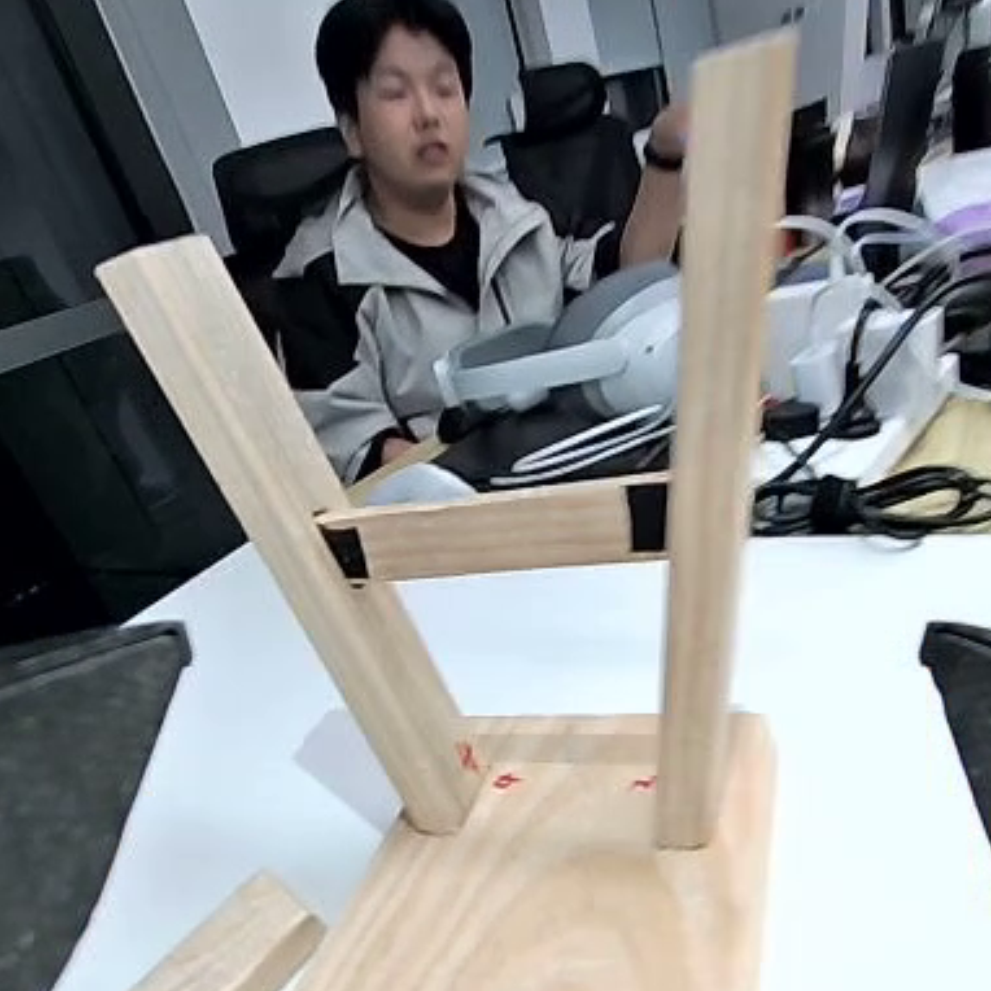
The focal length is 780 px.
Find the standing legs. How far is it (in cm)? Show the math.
Pixel: (706, 444)
Endpoints: (673, 846), (747, 40)
Size in the image = sqrt((747 - 673)^2 + (846 - 40)^2) = 809 px
Physical size: about 21.4 cm
Depth = focal length * physical size / size in the image = 780 * 21.4 / 809 = 20.6 cm
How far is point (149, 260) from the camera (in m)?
0.238
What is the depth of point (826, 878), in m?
0.259
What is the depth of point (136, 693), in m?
0.081
